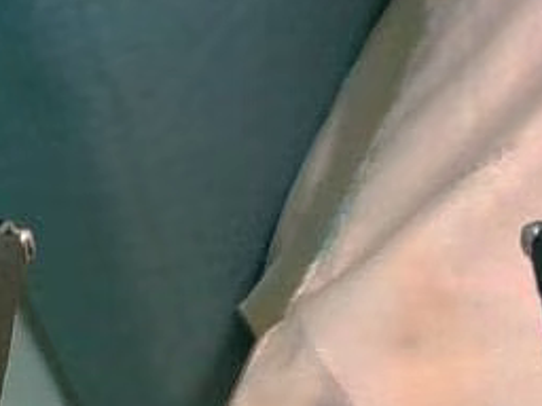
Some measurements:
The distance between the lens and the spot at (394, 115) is 11.2 in.
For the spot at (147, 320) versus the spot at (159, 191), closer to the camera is the spot at (159, 191).
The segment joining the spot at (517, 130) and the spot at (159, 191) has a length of 6.9 in.
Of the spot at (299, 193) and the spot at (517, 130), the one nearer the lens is the spot at (517, 130).
